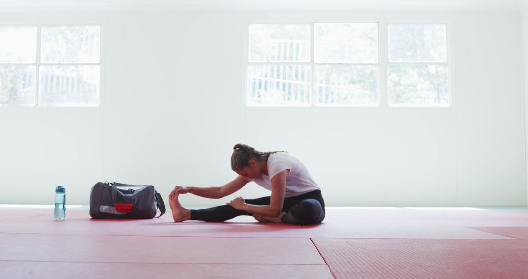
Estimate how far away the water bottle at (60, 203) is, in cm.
380.5
